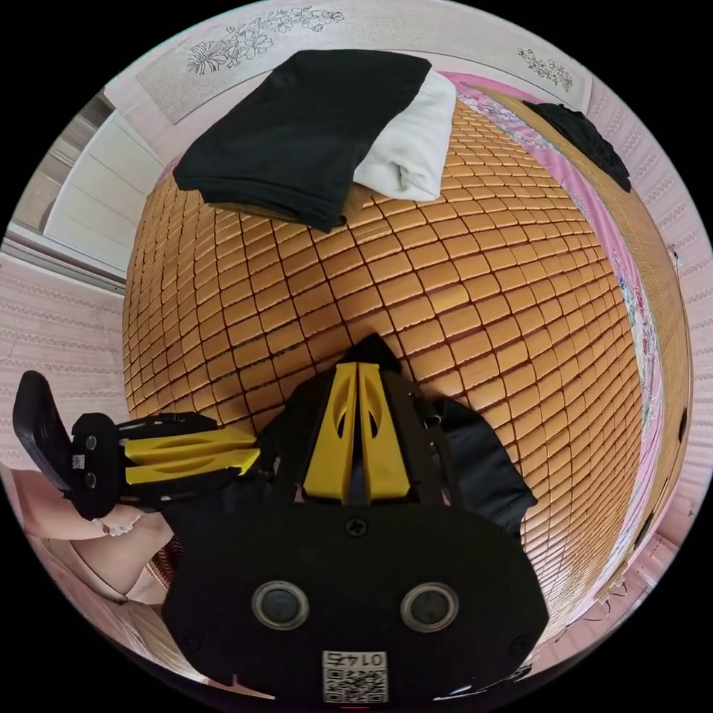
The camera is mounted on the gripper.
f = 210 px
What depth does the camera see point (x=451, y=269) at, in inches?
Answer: 5.5 in.
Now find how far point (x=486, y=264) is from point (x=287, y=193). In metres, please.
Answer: 0.165 m.
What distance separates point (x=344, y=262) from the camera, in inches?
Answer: 5.9 in.
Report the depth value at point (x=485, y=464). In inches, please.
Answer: 5.1 in.
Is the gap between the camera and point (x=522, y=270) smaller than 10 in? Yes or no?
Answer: Yes.
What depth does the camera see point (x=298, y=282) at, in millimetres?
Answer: 152 mm.
